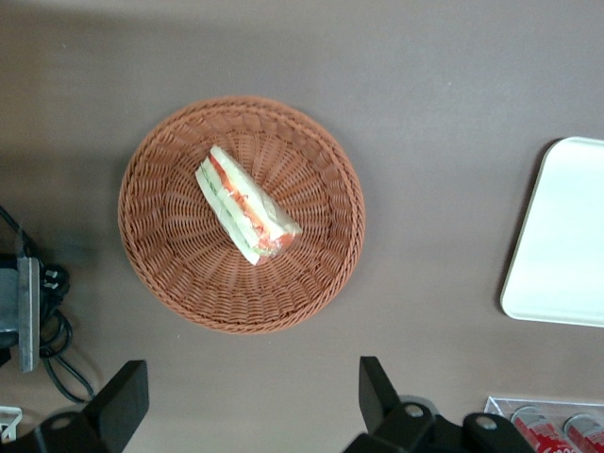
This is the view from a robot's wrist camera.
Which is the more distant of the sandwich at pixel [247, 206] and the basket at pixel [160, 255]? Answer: The basket
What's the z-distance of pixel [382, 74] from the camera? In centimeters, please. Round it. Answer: Approx. 45 cm
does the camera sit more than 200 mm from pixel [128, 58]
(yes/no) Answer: Yes
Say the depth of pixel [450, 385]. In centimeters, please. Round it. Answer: Approx. 58 cm
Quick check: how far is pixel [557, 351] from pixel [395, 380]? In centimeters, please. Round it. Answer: Approx. 26 cm
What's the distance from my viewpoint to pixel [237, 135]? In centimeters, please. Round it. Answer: Approx. 45 cm
